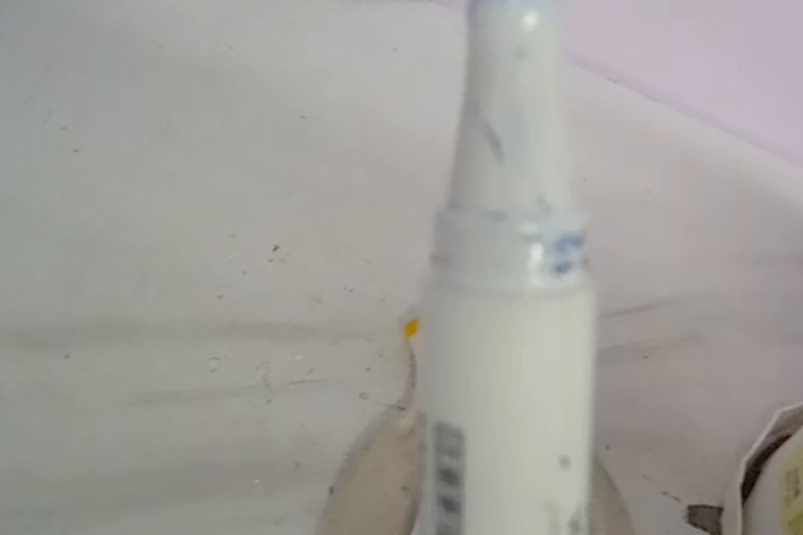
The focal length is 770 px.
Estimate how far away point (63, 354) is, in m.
0.290
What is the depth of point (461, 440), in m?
0.053
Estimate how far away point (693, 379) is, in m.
0.386
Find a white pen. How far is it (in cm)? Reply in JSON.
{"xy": [505, 345], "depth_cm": 5.2}
